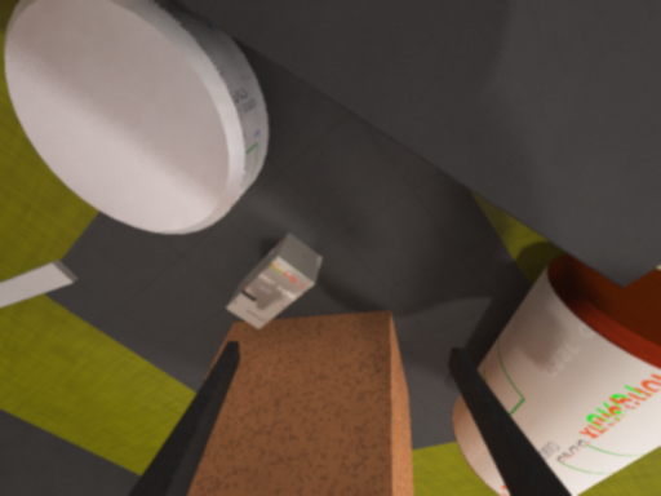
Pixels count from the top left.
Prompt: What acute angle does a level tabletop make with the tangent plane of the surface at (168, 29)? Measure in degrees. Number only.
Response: 44

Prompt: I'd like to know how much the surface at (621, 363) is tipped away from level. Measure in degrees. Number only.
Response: 37

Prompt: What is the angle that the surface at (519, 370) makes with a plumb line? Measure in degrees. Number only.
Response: 17

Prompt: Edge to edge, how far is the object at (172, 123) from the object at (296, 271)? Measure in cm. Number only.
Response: 3.0

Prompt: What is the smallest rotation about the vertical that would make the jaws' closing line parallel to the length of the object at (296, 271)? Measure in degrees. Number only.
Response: 51

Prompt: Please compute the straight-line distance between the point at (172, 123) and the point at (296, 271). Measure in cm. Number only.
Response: 7.8

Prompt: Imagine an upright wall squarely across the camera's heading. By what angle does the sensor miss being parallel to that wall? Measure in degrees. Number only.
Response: 54

